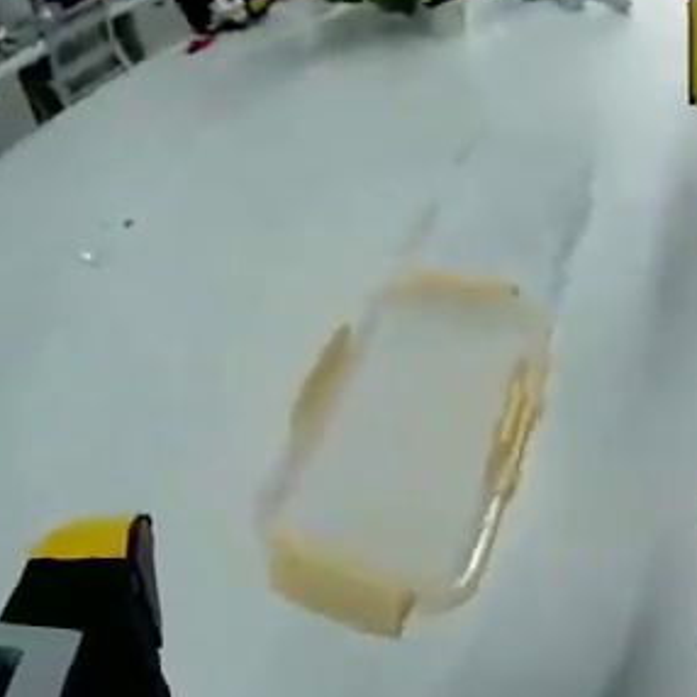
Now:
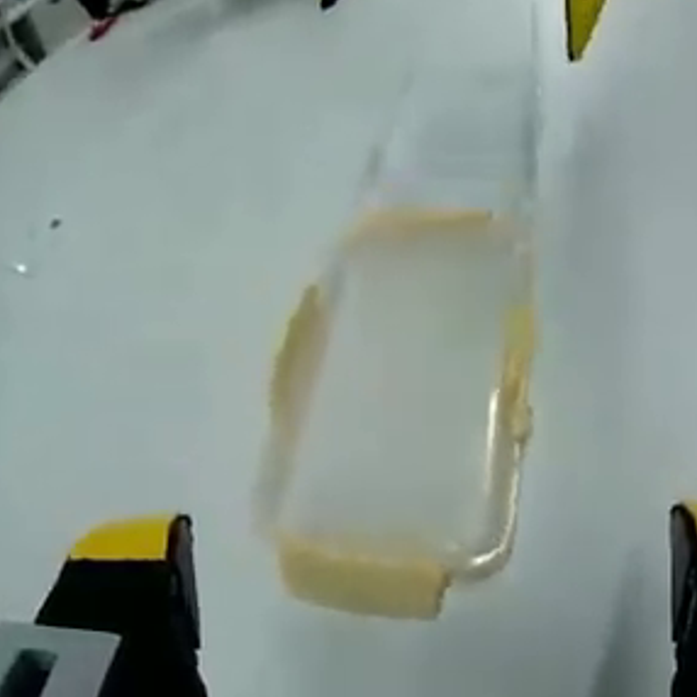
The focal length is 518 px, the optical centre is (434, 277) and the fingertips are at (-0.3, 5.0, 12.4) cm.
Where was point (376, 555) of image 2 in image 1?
[357, 568]
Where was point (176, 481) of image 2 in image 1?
[192, 472]
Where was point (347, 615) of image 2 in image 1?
[322, 619]
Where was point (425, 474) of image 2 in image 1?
[415, 506]
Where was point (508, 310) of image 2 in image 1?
[517, 376]
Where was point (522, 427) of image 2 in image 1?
[507, 483]
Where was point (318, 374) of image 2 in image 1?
[338, 403]
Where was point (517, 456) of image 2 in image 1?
[496, 508]
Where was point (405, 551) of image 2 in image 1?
[384, 569]
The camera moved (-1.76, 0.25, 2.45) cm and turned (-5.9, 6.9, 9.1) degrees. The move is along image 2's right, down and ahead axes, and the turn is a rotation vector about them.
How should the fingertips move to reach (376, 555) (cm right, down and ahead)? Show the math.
In image 1: (357, 568)
Lens distortion: noticeable, but triangulation still works here
With the camera's turn undone = (357, 568) rotated by (5.9, -6.9, -9.1) degrees = (340, 519)
Parallax in x = 340 - 376 = -36 px
Pixels from centre = 340 - 434 = -94 px
Depth = (focal length * move right - pixels from centre * move ahead) / parallax = (518 * (-1.76) - (-94) * 2.45) / (-36) = (-911.68 - (-230.3)) / (-36) = -681.38 / (-36) = 18.9 cm
Right of the camera: about -2.3 cm
Down from the camera: about 11.3 cm
Offset = (right, down, depth) - fingertips = (-2.3, 11.3, 18.9) - (-0.3, 5.0, 12.4) = (-2.0, 6.3, 6.5) cm
Between the fingers? no
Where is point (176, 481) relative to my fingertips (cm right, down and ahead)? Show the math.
In image 1: (192, 472)
Lens distortion: too large to triangulate
Depth by eye: about 20.9 cm
Right of the camera: about -12.1 cm
Down from the camera: about 9.6 cm
Offset = (right, down, depth) - fingertips = (-12.1, 9.6, 20.9) - (-0.3, 5.0, 12.4) = (-11.8, 4.6, 8.5) cm
Between the fingers? no
